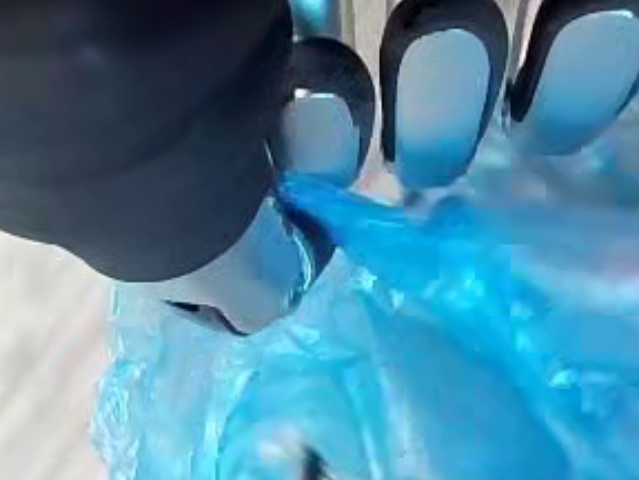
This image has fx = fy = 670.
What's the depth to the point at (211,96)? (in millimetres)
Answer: ~64 millimetres
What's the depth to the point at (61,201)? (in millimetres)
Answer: ~69 millimetres
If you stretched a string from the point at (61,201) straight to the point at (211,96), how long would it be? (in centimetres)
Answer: ~2.0 centimetres
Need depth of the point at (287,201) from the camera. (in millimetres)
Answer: ~111 millimetres
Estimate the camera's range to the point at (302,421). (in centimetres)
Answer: ~15.6 centimetres
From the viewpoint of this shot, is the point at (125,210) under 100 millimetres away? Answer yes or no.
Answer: Yes
